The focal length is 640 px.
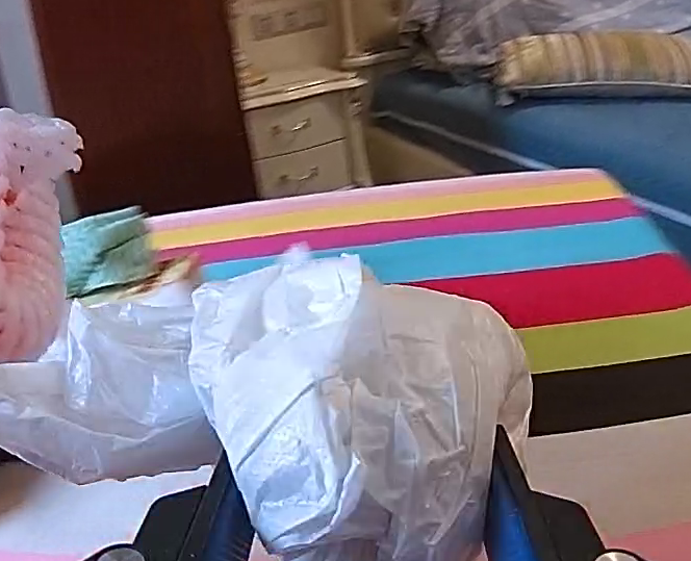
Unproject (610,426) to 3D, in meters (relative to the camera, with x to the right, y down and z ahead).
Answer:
(0.118, 0.065, 0.266)

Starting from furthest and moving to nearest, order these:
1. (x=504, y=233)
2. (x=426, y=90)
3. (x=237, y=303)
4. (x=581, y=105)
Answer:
(x=426, y=90), (x=581, y=105), (x=504, y=233), (x=237, y=303)

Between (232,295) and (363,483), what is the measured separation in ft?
0.166

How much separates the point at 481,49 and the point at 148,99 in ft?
3.589

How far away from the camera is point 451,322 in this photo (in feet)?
0.383

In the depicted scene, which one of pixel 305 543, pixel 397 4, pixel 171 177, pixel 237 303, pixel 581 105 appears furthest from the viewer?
pixel 397 4

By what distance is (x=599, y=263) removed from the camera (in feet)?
1.309

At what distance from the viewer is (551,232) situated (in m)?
0.452

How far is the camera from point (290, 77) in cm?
191.1

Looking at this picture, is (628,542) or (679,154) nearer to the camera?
(628,542)

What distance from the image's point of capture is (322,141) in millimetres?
1842

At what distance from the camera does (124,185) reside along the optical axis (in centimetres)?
88.7

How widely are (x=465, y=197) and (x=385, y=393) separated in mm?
455

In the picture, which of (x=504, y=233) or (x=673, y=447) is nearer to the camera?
(x=673, y=447)

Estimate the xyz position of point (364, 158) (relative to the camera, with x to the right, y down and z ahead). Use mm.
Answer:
(57, -368, 1924)

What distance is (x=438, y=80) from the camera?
5.855 ft

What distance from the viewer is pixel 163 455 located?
125 mm

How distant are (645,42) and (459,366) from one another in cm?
148.5

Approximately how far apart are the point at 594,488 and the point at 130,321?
192 millimetres

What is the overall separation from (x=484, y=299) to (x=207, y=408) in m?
0.291

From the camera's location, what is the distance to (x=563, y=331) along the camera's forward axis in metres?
0.340

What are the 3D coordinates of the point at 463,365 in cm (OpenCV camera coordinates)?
(2.1, 1.5, 11.0)

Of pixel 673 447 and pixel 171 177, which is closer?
pixel 673 447
